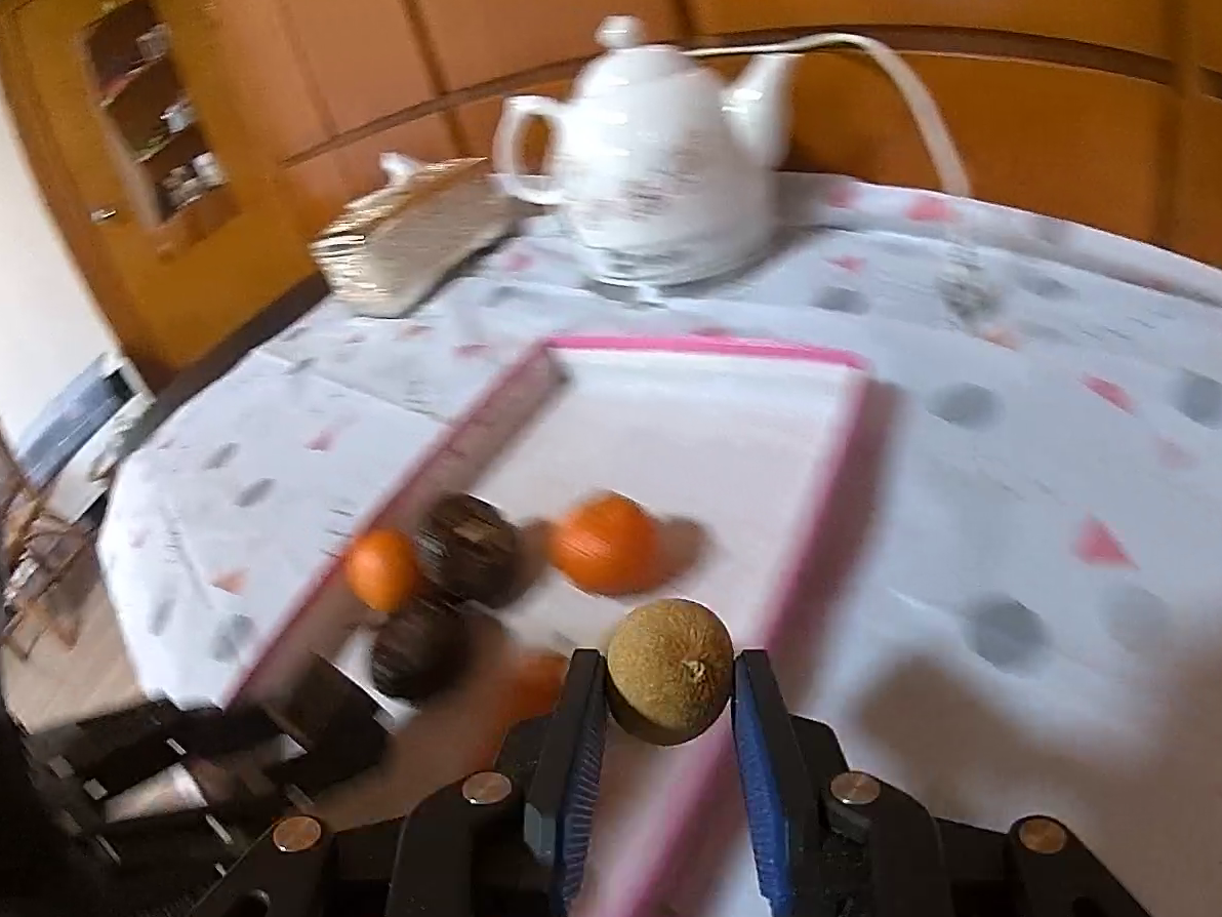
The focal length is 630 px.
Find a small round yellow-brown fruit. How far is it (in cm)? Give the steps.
Location: (667, 650)
Edges: (662, 743), (675, 599)
Apparent size = √((675 − 662)² + (743 − 599)²) = 145 px
True size ≈ 2.8 cm
Depth = focal length × true size / apparent size = 630 × 2.8 / 145 = 12.2 cm
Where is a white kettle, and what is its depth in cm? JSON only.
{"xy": [661, 159], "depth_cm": 35.4}
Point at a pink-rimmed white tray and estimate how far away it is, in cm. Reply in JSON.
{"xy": [730, 437], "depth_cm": 29.6}
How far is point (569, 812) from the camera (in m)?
0.076
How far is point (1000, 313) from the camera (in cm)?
33.2
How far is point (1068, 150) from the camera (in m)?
0.315
